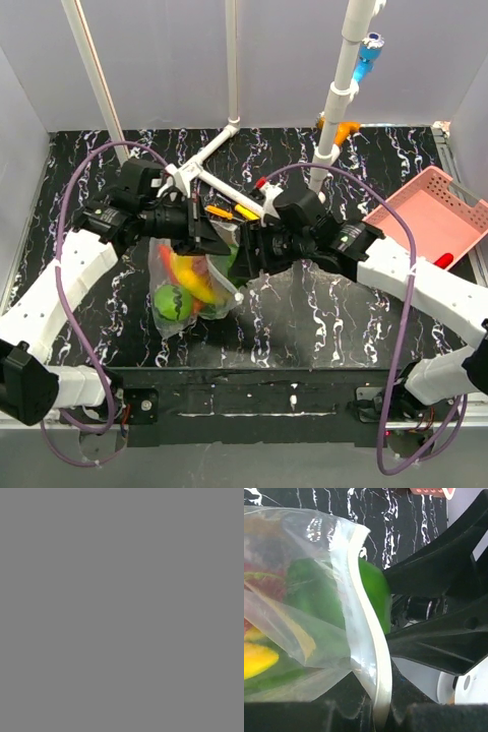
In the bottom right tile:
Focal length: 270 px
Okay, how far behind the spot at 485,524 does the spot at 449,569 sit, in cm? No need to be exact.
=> 3cm
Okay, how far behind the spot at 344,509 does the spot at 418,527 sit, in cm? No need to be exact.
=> 18cm
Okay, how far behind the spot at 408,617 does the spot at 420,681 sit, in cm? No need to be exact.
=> 17cm
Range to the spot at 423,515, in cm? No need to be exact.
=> 61cm
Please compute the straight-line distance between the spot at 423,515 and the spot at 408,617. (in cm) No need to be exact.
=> 23cm
